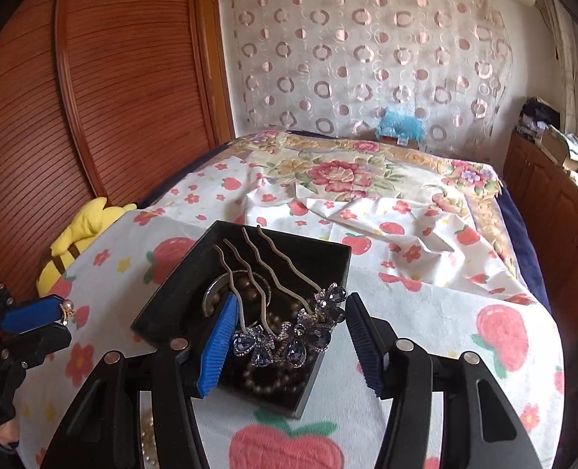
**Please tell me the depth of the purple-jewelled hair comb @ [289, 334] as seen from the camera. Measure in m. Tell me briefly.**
Close to 0.11 m.

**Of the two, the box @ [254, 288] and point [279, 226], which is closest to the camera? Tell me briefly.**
The box @ [254, 288], I think.

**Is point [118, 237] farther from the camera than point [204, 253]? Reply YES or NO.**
YES

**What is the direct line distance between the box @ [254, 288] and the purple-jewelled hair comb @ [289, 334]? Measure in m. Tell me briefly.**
Just about 0.09 m.

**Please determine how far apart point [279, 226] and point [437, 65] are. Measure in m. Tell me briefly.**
1.69 m or so.

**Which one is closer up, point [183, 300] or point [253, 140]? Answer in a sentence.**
Pretty sure it's point [183, 300].

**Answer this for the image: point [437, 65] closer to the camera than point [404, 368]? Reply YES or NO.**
NO

